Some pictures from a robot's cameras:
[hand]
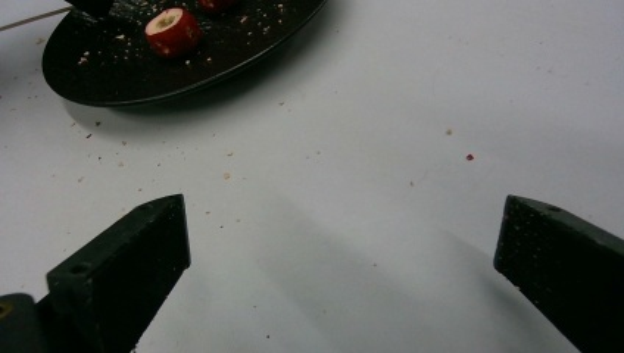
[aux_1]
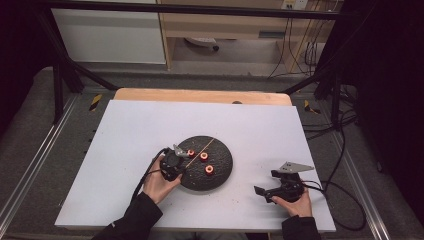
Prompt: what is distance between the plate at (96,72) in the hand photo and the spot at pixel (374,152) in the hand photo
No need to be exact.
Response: approx. 0.18 meters

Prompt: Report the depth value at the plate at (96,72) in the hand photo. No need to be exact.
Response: approx. 0.20 meters

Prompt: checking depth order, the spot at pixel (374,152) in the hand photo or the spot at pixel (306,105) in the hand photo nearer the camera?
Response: the spot at pixel (374,152) in the hand photo

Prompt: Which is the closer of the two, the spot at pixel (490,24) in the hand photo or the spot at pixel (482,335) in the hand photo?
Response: the spot at pixel (482,335) in the hand photo

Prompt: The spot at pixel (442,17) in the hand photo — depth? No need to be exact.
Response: approx. 0.18 meters

